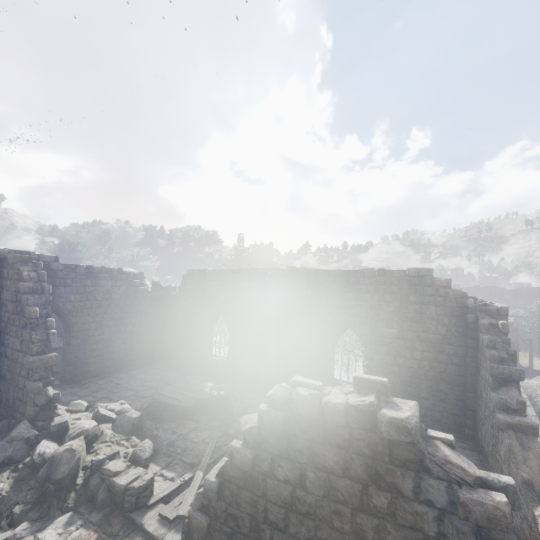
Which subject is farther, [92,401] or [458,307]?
[92,401]

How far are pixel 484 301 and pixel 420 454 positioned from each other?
1099 cm

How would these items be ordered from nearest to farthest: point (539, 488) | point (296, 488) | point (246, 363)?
1. point (296, 488)
2. point (539, 488)
3. point (246, 363)

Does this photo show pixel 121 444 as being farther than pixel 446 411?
No

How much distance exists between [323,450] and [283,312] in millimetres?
10671

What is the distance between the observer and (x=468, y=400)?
11102mm

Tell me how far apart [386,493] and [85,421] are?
32.1 feet

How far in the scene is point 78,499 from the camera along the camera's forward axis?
7039 millimetres

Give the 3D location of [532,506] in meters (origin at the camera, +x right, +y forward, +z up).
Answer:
(5.53, 5.68, -4.98)

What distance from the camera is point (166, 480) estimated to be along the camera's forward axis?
795 centimetres

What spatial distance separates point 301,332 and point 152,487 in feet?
31.1

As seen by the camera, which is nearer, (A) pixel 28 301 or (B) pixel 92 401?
(A) pixel 28 301

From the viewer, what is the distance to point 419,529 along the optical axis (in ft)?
12.6

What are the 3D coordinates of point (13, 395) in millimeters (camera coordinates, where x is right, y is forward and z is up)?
(-9173, 9672, -4488)

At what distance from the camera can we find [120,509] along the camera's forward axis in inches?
269

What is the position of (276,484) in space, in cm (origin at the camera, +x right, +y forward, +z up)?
(11, 484, -385)

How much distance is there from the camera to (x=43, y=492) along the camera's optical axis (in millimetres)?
6848

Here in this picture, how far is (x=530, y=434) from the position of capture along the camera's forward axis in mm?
7219

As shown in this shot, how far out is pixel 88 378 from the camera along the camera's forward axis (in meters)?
15.7

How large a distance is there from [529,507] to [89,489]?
34.4 feet

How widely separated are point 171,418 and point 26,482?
5031mm

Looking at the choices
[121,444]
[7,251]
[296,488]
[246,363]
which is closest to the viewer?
[296,488]

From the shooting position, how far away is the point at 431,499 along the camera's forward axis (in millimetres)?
3811
